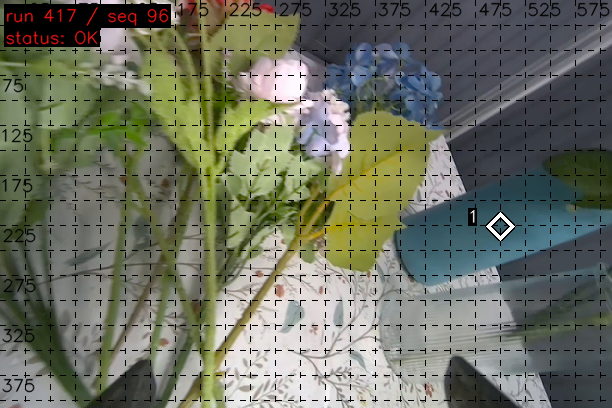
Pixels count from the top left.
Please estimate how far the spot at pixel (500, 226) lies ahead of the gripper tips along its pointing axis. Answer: Approximately 21.6 centimetres
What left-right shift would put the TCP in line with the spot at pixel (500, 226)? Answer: Right: 22.6 centimetres
